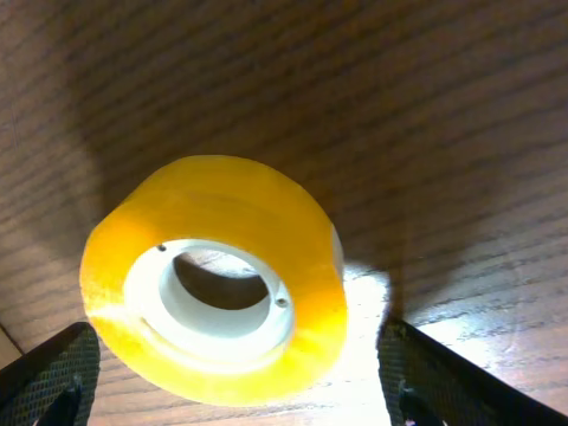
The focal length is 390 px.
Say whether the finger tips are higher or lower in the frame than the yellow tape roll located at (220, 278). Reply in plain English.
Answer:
In the frame, the finger tips appear lower than the yellow tape roll located at (220, 278).
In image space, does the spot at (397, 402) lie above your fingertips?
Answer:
No.
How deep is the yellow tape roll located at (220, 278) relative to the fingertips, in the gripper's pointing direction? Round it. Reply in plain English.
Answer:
Measured along the approach axis, the fingertips are short of the yellow tape roll located at (220, 278) by 1 cm.
